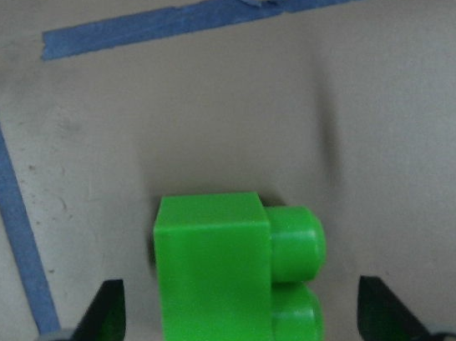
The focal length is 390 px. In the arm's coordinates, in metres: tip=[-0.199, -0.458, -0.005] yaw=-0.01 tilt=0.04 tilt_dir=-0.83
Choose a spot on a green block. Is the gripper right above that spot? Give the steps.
Green block: at (225, 273)
Going straight down, the gripper lands at: (239, 287)
Offset right in the picture ≈ -0.006 m
Offset up in the picture ≈ 0.021 m
Picture right, in the arm's axes = (cos(yaw), sin(yaw)) = (cos(-0.01), sin(-0.01)) = (1.000, -0.010)
Picture up, in the arm's axes = (-sin(yaw), cos(yaw)) = (0.010, 1.000)
Move = offset right × picture right + offset up × picture up = -0.006 × (1.000, -0.010) + 0.021 × (0.010, 1.000) = (-0.006, 0.021) m
New position = tip + move = (-0.199, -0.458) + (-0.006, 0.021) = (-0.205, -0.437) m
Distance to move = √((-0.006)² + 0.021²) = 0.022 m
Lined up (within 0.02 m)? 0.022 ≥ 0.02, so no
